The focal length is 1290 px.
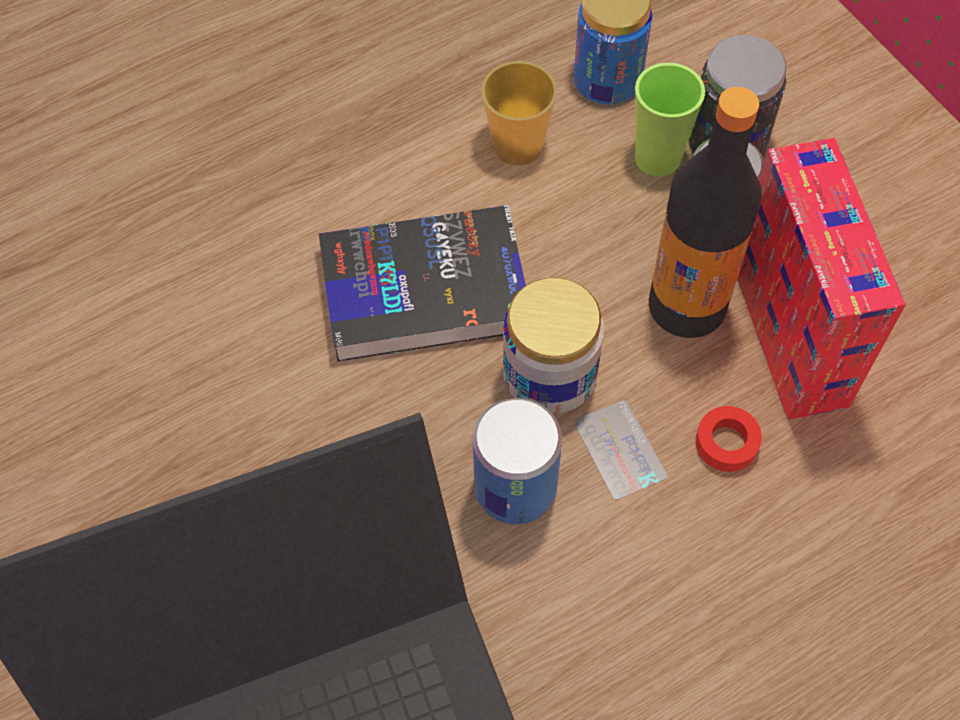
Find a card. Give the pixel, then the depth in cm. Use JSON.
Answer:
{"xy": [620, 449], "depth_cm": 117.2}

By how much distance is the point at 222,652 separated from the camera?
103.3 cm

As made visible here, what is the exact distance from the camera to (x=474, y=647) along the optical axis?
42.37 inches

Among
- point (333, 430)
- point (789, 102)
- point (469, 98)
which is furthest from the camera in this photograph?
point (469, 98)

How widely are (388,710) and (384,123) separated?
5.392ft

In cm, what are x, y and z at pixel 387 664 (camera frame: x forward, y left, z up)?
(107.1, 7.7, -25.3)

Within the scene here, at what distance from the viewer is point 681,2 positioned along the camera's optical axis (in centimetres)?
264.8

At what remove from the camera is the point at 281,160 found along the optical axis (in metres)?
2.47

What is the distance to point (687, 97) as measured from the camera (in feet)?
4.15

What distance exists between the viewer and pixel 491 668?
1.07 meters

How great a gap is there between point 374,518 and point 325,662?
0.15 meters

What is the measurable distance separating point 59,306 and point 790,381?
5.149 feet

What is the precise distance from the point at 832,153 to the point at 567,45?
1.58 metres

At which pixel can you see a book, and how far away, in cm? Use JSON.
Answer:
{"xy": [420, 281], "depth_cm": 122.5}

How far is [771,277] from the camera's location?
115.2 cm

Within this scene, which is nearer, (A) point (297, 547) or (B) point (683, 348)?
(A) point (297, 547)

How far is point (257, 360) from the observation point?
1.22m

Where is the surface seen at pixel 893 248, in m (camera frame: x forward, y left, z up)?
(1.270, -0.408, 0.110)

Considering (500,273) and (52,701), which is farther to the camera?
(500,273)
